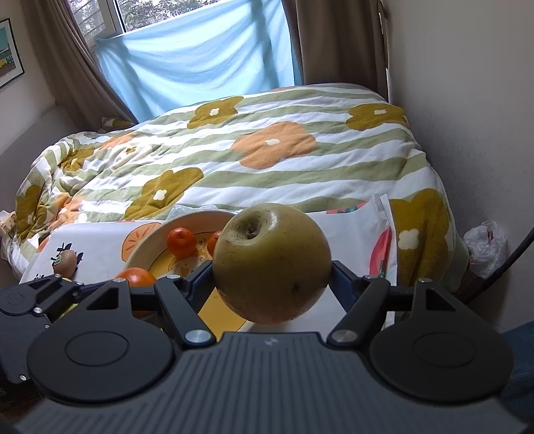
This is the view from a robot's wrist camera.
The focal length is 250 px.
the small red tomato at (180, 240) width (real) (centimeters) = 4.0
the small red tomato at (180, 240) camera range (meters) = 0.295
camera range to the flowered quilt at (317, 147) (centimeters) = 75.9
